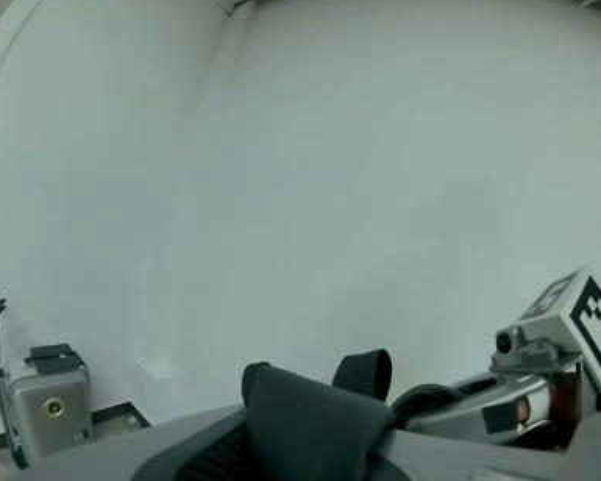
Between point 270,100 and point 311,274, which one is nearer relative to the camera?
point 311,274

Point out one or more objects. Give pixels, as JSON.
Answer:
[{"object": "black mesh shoulder strap", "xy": [303, 442]}]

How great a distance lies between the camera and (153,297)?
3.660 ft

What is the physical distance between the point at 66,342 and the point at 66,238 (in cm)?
48.4

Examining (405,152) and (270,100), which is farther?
(270,100)

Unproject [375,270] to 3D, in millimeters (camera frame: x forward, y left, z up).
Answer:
(749, -242, -92)

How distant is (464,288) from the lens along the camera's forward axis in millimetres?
639

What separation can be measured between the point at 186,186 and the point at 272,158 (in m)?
0.51

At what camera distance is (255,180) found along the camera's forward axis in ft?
3.27

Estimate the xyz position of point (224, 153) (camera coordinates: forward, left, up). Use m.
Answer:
(1.096, 0.354, 0.426)

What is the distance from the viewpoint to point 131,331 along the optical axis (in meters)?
1.00

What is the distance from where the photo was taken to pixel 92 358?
31.61 inches

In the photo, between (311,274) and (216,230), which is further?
(216,230)

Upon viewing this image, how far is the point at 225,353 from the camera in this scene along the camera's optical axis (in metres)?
0.91

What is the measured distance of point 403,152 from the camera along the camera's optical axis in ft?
2.58

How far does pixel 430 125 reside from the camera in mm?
767

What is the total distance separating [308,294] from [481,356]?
59.6 cm

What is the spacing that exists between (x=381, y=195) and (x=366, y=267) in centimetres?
24.3
